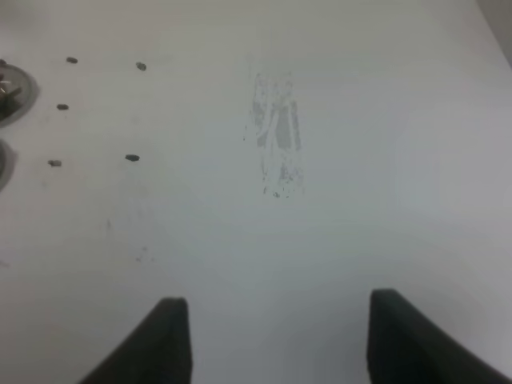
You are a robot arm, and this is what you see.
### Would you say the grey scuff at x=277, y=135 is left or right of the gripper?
right

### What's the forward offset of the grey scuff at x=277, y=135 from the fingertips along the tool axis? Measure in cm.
around 36.8 cm

